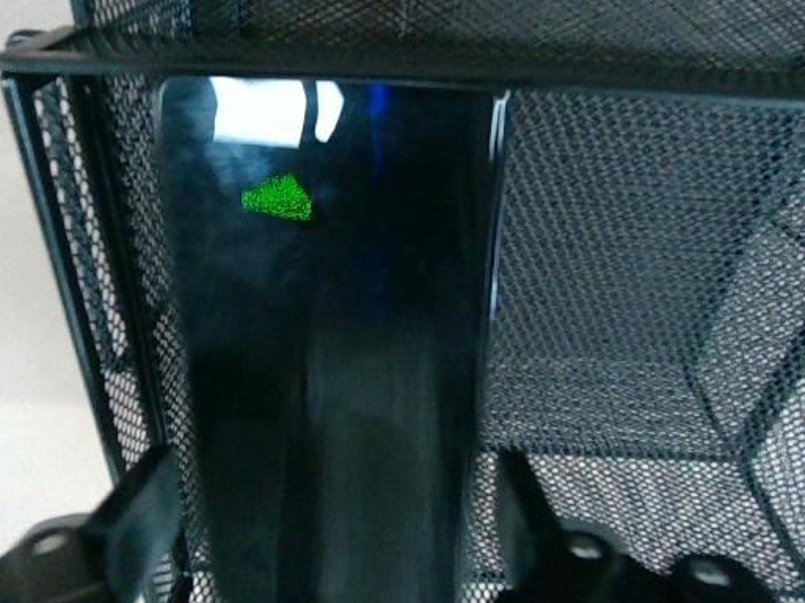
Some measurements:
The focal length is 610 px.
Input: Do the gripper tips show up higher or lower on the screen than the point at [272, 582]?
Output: Higher.
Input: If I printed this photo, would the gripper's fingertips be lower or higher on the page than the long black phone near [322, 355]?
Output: Lower.
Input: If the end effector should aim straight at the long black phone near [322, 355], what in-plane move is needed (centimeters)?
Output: 0.3 centimeters to the left, 3.7 centimeters up.
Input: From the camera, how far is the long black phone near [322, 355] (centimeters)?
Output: 14.3 centimeters.
